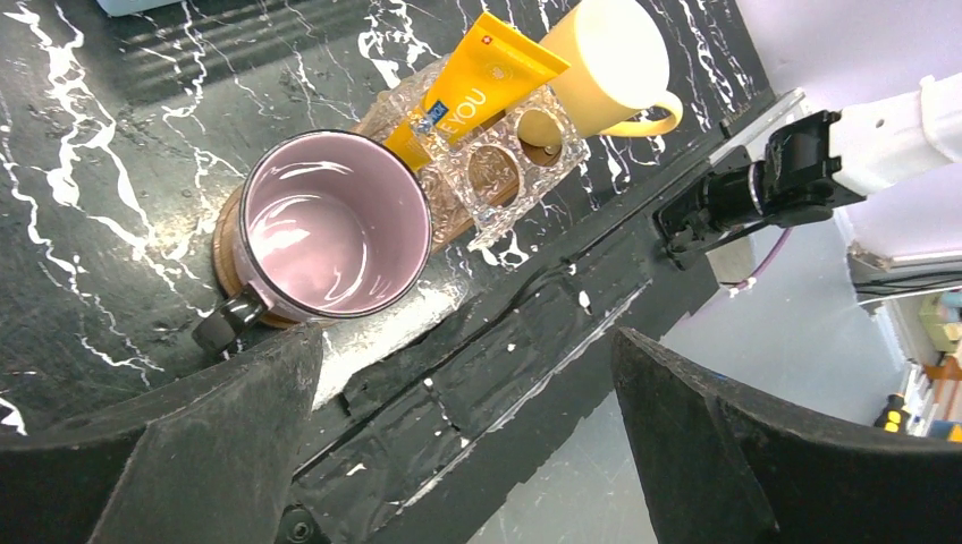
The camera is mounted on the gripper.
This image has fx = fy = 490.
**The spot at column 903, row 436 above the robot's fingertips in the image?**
No.

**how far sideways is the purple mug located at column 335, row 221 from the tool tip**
Roughly 8.1 centimeters to the left.

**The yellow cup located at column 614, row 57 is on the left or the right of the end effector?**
It's right for the yellow cup located at column 614, row 57.

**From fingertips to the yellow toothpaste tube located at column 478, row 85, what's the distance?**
approx 13.9 centimeters

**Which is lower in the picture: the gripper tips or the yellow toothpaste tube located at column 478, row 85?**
In the picture, the gripper tips appear lower than the yellow toothpaste tube located at column 478, row 85.

